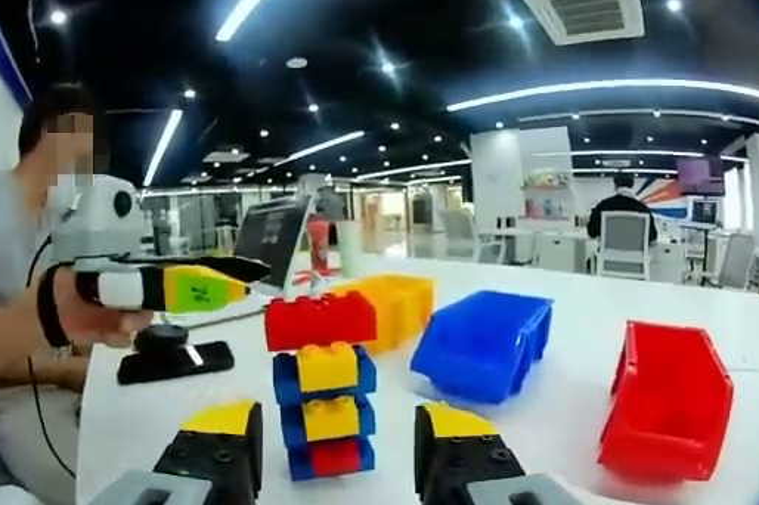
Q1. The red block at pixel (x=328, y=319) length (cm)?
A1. I make the red block at pixel (x=328, y=319) about 6 centimetres.

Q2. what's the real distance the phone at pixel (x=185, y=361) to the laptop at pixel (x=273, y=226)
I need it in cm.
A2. Estimated: 46 centimetres.

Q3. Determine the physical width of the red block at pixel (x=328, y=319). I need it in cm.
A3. I'd put it at 3 centimetres.

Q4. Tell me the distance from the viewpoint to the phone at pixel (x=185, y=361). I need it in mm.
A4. 370 millimetres or so.

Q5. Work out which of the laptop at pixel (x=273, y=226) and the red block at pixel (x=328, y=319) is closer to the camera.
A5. Should be the red block.

